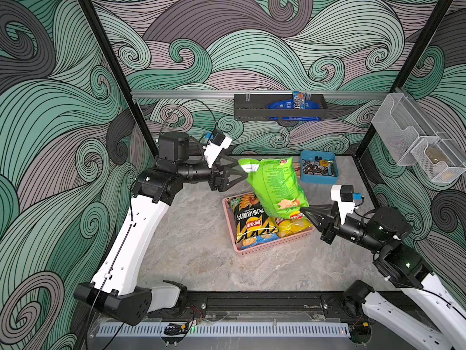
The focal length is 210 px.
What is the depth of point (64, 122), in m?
0.648
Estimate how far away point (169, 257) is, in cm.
86.5
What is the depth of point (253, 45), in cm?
83.2
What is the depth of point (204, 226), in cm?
95.0
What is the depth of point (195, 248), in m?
0.886
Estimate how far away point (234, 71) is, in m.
0.914
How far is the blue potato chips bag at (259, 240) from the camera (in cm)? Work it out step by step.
Actual size ≈ 16.1 cm
Edge pixels: (240, 247), (278, 234)
Apparent size = √((278 − 240)² + (247 − 234)²) = 40 px
Depth = focal length × actual size / apparent size = 210 × 16.1 / 40 = 84.5 cm
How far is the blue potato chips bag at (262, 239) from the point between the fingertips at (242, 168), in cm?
38.8
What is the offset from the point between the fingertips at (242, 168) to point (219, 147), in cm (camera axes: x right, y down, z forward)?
-5.4, -5.0, -8.1
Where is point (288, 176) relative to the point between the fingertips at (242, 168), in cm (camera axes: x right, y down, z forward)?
11.4, 2.0, -10.0
